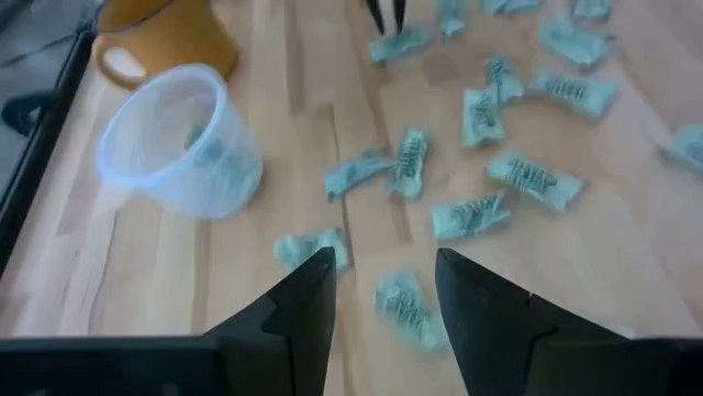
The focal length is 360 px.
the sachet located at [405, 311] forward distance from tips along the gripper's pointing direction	0.09 metres
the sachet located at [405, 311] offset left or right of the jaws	right 0.02 metres
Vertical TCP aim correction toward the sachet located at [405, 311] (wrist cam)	down
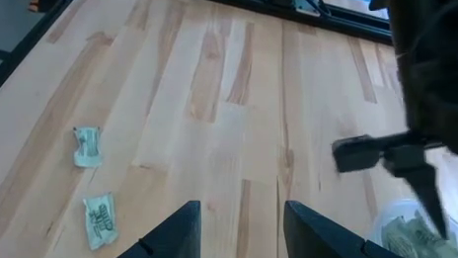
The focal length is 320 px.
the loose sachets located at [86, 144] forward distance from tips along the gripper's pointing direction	0.25 metres
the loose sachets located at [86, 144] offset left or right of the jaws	left 0.16 metres
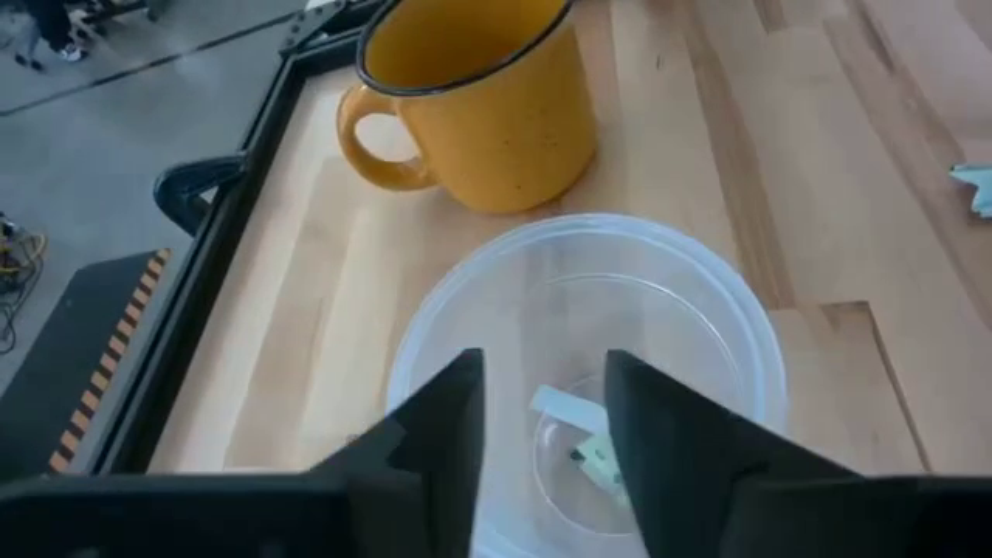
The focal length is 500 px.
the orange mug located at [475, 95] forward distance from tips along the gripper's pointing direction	0.13 metres
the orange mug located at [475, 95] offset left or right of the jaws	left 0.02 metres
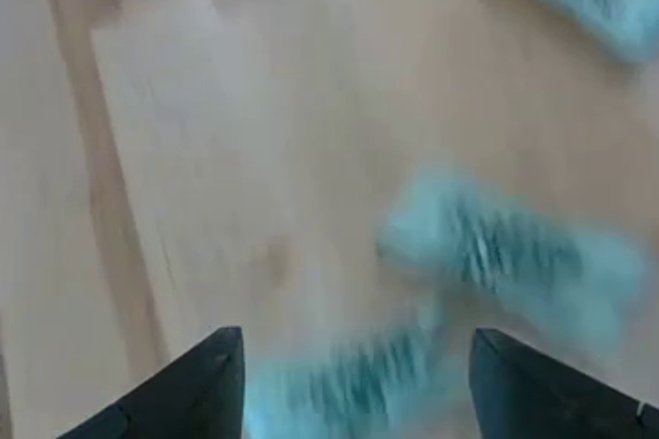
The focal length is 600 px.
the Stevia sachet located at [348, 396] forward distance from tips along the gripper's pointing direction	0.01 metres
